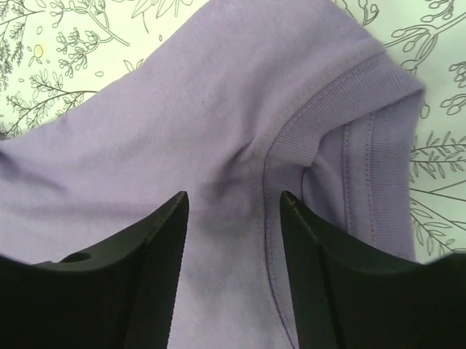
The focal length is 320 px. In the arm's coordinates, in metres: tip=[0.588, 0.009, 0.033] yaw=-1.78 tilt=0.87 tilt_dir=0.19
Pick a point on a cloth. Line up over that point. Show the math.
Cloth: pixel (246, 113)
Where the gripper would land: (243, 194)
Offset right in the image ≈ 0.005 m
Offset up in the image ≈ 0.040 m
Image right, in the arm's axes = (cos(yaw), sin(yaw)) = (cos(-1.78), sin(-1.78)) = (-0.208, -0.978)
Image up, in the arm's axes = (-sin(yaw), cos(yaw)) = (0.978, -0.208)
Move = offset right · image right + offset up · image up = 0.005 · (-0.208, -0.978) + 0.040 · (0.978, -0.208) = (0.038, -0.013) m
New position = tip + move = (0.588, 0.009) + (0.038, -0.013) = (0.626, -0.004) m
Distance to move = √(0.038² + (-0.013)²) = 0.040 m
Lined up to begin with (within 0.02 m)? 0.040 ≥ 0.02, so no
